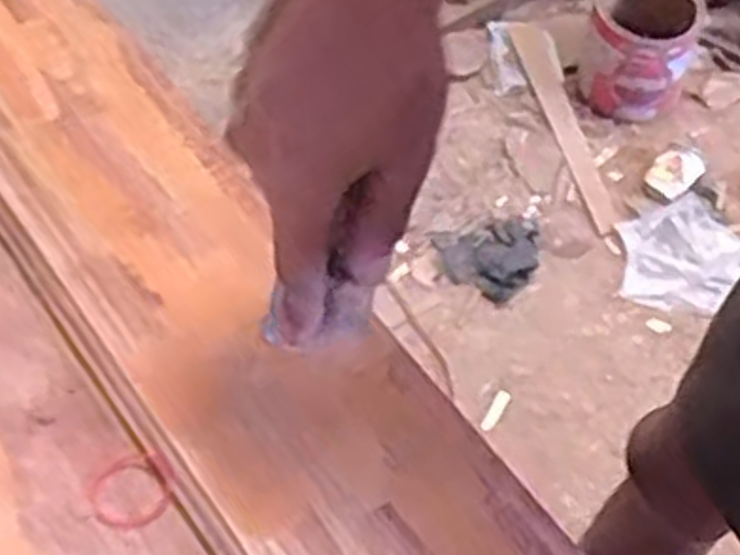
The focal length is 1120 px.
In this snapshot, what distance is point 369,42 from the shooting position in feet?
1.25

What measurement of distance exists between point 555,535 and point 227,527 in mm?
131

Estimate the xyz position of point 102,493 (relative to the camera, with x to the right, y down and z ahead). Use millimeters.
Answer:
(-106, 89, 490)

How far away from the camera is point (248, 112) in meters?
0.41

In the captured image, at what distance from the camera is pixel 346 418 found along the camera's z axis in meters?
0.48

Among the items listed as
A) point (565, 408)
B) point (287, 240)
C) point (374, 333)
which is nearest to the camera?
point (287, 240)

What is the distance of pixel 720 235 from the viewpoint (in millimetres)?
1633

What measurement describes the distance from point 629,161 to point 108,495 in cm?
139.4

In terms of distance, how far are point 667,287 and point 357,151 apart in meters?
1.28

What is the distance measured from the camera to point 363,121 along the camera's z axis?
15.45 inches

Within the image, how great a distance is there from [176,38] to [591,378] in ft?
3.47

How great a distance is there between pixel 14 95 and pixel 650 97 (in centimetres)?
140.0

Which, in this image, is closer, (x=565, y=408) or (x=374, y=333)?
(x=374, y=333)

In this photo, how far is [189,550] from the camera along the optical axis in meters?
0.47

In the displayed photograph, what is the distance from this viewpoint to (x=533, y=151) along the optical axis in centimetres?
178.0

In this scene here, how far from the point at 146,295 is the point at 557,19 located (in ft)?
5.08

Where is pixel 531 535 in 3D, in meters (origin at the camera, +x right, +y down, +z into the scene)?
(0.064, 0.102, 0.442)

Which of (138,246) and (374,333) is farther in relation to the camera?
(138,246)

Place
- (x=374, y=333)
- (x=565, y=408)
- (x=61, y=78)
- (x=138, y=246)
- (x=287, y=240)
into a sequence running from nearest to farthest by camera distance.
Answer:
(x=287, y=240), (x=374, y=333), (x=138, y=246), (x=61, y=78), (x=565, y=408)

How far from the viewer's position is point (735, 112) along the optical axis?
182.4cm

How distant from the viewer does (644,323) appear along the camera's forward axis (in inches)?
62.15

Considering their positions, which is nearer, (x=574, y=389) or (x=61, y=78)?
(x=61, y=78)

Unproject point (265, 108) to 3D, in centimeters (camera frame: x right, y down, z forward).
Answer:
(-3.5, -6.0, 41.0)
